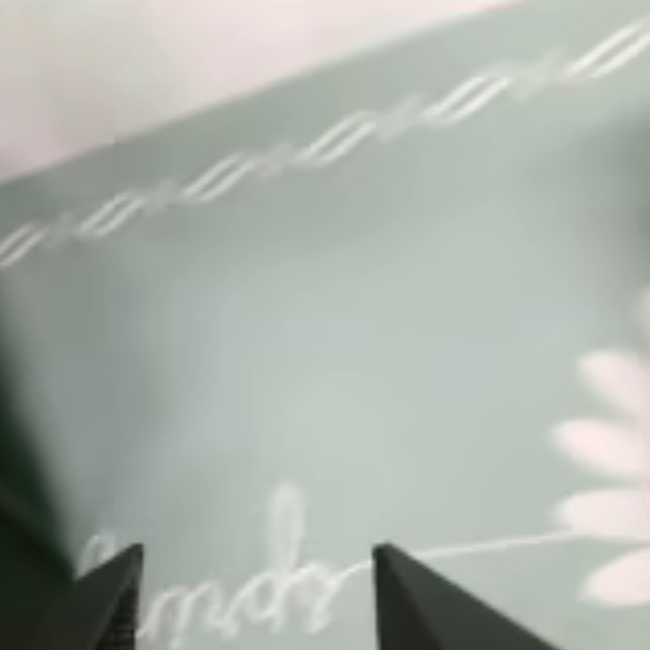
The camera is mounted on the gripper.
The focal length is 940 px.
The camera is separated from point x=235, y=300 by 10.7 inches.
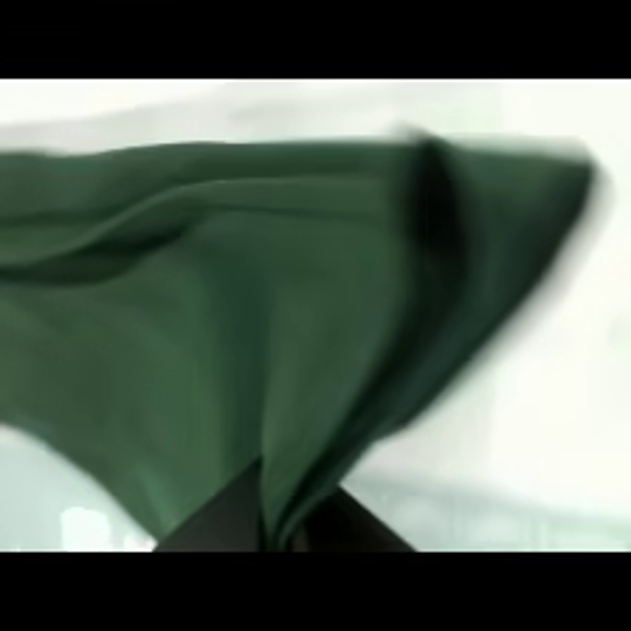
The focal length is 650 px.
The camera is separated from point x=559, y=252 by 9.4 inches.
